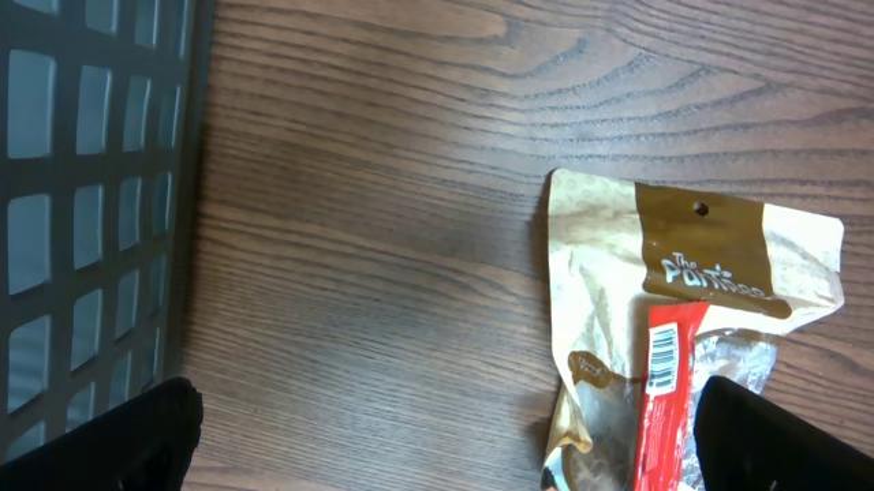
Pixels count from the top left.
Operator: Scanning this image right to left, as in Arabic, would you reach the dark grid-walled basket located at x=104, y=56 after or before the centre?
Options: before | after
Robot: after
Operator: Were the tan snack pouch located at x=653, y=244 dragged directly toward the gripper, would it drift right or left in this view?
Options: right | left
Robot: left
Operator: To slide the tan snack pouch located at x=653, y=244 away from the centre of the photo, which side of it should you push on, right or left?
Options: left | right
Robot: left
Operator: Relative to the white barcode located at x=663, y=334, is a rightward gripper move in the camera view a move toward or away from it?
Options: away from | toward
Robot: toward
